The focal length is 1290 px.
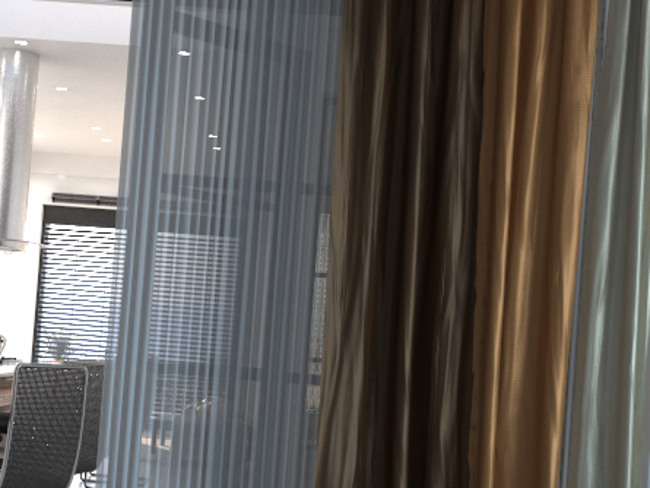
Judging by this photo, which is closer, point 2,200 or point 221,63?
point 221,63

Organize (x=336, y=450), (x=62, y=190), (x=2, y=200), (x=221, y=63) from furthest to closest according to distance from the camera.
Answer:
(x=62, y=190) → (x=2, y=200) → (x=221, y=63) → (x=336, y=450)

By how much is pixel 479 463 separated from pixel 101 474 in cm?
94

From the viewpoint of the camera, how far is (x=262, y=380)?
3220mm

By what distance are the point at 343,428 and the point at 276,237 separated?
1.72 feet

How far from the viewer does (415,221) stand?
314 cm

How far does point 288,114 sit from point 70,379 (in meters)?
3.08

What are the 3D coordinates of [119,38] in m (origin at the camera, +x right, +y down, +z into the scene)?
(-1.56, -1.55, 9.77)

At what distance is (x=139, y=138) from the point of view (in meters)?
3.25

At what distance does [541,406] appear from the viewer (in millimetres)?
3154

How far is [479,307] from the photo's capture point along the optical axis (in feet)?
10.5

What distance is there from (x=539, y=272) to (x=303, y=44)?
82 cm

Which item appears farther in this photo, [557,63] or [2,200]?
[2,200]

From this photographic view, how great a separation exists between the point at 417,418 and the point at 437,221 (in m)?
0.48

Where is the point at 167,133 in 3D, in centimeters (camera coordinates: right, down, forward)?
(-40, -28, 328)

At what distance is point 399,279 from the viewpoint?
3.15 m

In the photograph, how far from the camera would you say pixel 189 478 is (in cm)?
318

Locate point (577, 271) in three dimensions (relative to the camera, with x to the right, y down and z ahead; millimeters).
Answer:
(624, 68, 3252)

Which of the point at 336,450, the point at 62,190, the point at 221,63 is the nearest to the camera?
the point at 336,450

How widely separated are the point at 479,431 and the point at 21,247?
7.48m

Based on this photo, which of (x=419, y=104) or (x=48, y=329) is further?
(x=48, y=329)

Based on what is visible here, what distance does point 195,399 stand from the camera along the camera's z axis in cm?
320

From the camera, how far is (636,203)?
10.5ft
